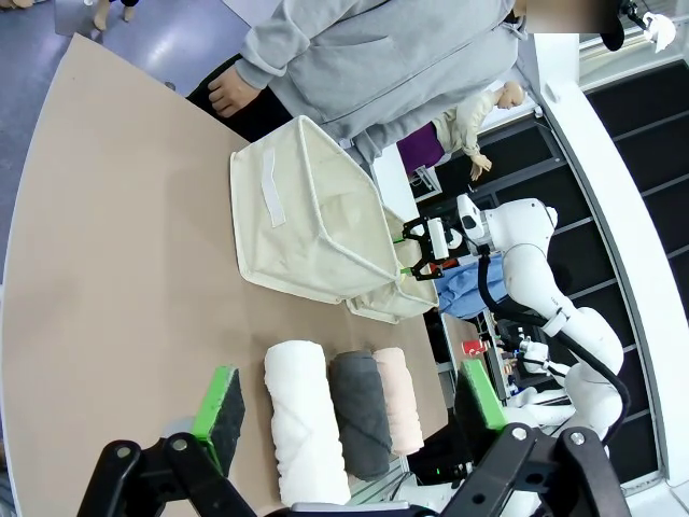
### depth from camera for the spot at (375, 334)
The spot at (375, 334) sits about 0.857m away.

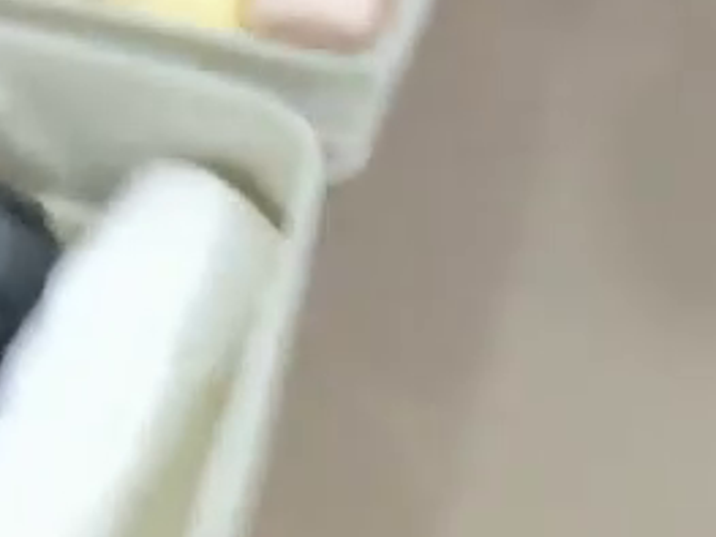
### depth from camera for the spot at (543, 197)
The spot at (543, 197) sits about 0.512m away.

